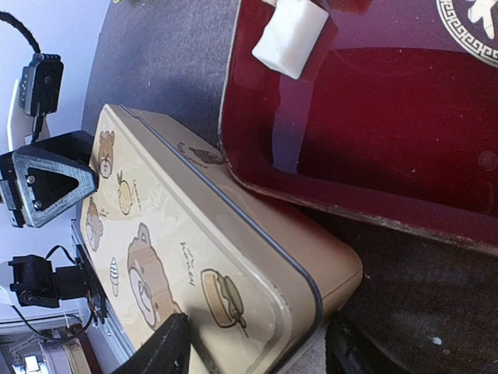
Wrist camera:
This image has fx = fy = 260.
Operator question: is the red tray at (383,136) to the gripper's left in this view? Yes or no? No
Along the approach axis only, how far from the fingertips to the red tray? The red tray: 2.6 centimeters.
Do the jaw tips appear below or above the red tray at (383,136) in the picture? The jaw tips appear below the red tray at (383,136) in the picture.
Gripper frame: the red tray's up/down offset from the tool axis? Should be 6.8 centimeters up.
